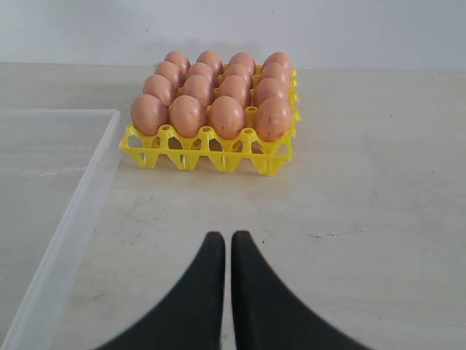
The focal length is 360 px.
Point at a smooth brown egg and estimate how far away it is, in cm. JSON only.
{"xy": [272, 118], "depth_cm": 41.5}
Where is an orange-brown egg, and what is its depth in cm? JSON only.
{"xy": [235, 87], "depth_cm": 44.4}
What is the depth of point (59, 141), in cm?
48.6
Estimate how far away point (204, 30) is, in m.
0.636
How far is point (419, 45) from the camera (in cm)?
60.3
